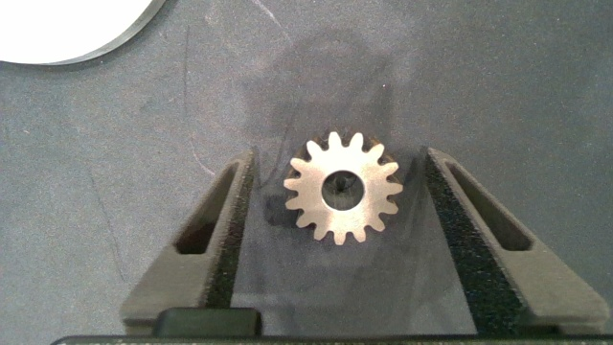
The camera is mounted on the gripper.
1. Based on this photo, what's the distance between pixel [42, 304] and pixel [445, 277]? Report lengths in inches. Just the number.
8.0
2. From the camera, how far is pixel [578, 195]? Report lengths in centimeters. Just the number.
13.4
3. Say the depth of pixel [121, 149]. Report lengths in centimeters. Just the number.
13.7
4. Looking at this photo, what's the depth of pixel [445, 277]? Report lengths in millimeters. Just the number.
147
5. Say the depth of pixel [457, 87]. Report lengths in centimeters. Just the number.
12.5
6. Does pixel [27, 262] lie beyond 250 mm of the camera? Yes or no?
No
